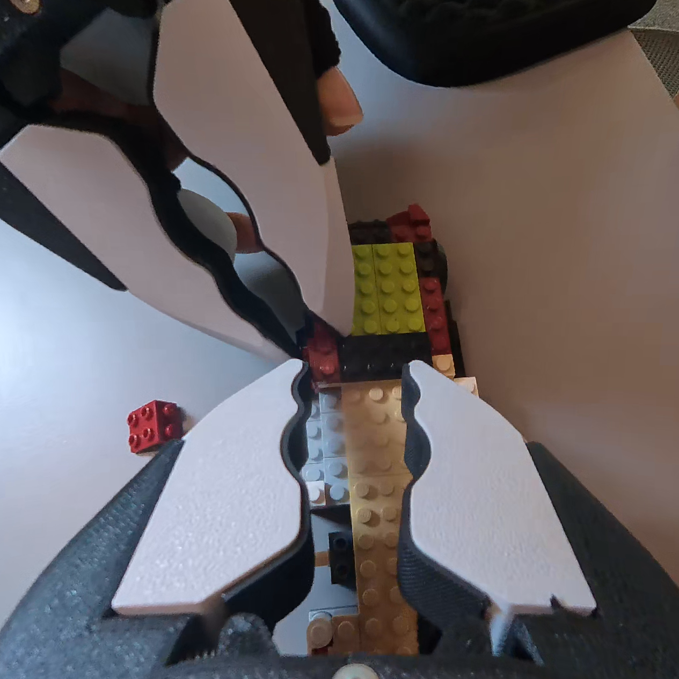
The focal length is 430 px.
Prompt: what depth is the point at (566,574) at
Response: About 61 mm.

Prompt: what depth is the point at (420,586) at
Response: About 67 mm.

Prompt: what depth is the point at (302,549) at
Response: About 68 mm.

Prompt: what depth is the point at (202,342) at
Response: About 182 mm.

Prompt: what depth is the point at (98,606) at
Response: About 59 mm.

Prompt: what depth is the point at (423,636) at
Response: About 119 mm.

